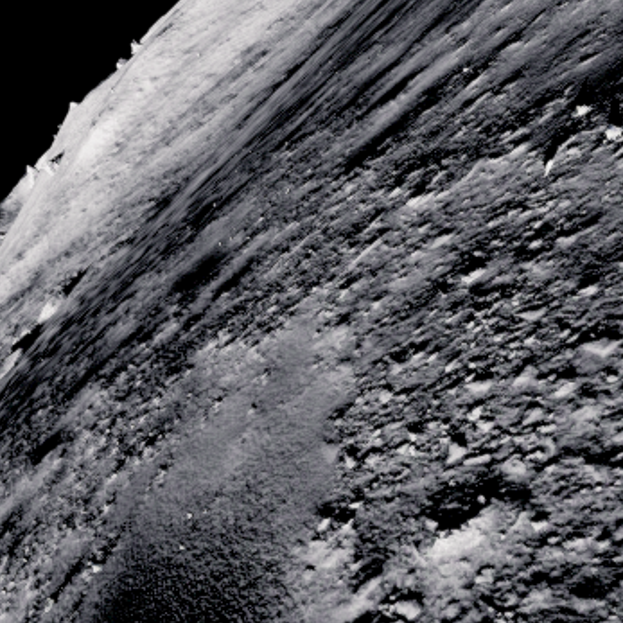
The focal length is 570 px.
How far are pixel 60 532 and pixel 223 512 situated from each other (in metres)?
1.63

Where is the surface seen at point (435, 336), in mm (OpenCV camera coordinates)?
(368, 73, 1674)

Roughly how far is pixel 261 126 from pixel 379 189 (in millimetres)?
11844

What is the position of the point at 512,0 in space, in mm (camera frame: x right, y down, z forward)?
(1344, -2070, 3723)

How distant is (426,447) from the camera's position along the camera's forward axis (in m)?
1.37

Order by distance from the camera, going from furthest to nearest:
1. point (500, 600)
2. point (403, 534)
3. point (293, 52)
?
point (293, 52) → point (403, 534) → point (500, 600)

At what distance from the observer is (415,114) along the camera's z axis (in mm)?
3573

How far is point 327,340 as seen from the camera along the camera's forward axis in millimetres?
2226

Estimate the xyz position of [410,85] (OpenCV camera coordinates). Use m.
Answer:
(0.75, -1.70, 4.26)

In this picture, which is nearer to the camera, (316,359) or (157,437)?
(316,359)

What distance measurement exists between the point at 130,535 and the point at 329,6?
41.6 m

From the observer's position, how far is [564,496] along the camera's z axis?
101 centimetres

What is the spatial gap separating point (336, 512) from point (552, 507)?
605 mm

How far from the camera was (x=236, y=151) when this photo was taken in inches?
576

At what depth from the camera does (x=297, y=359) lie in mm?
2316

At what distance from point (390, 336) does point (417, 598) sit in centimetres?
91

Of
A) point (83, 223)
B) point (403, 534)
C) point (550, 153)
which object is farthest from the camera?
point (83, 223)

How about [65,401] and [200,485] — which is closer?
[200,485]

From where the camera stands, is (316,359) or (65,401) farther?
(65,401)

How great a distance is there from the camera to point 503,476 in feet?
3.74

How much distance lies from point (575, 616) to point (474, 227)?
4.40ft

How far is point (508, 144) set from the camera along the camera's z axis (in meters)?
2.21

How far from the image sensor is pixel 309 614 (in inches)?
50.9
